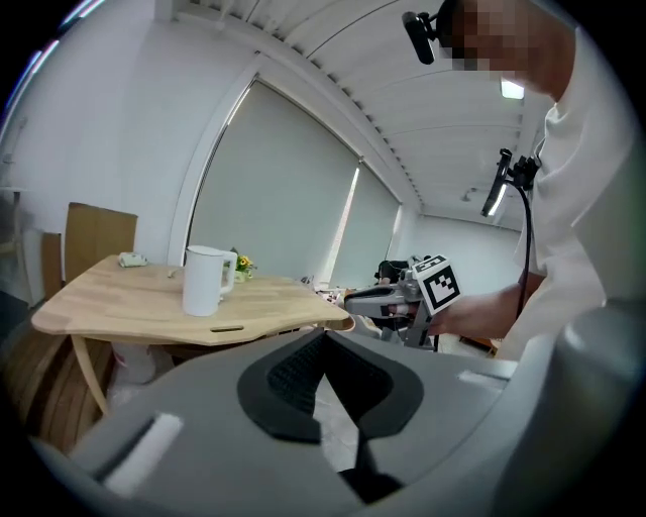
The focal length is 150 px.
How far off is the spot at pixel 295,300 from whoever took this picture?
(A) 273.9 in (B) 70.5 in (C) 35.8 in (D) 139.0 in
(C)

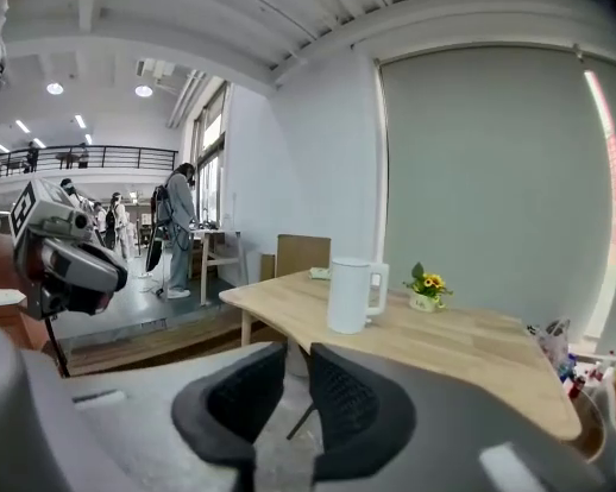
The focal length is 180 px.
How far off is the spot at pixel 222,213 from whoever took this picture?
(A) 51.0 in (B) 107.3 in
(B)

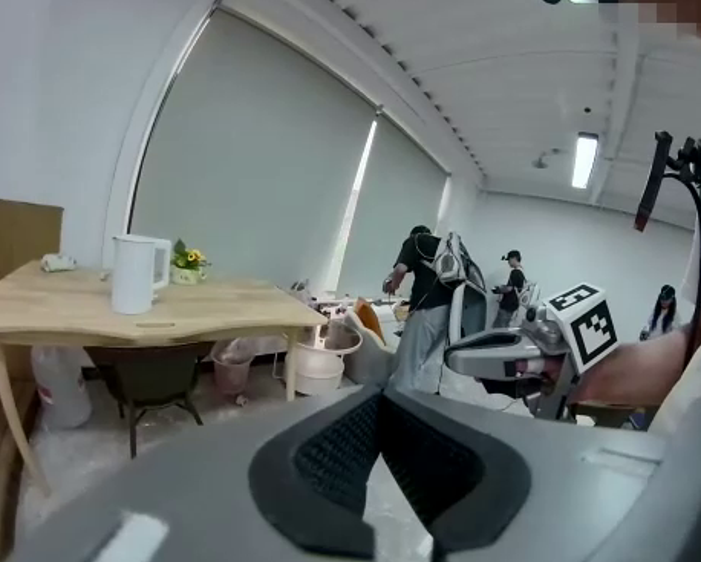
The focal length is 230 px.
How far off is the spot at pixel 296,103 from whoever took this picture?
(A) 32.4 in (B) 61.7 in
(B)

